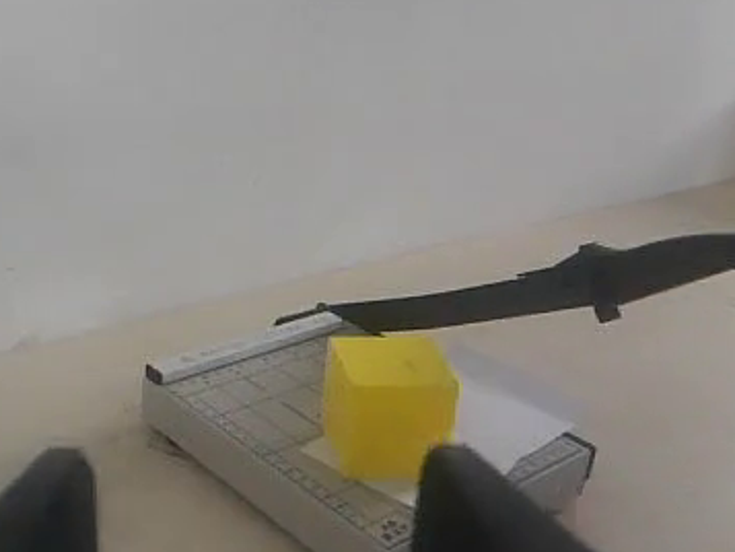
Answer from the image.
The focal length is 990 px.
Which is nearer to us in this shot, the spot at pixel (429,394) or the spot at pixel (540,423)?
The spot at pixel (429,394)
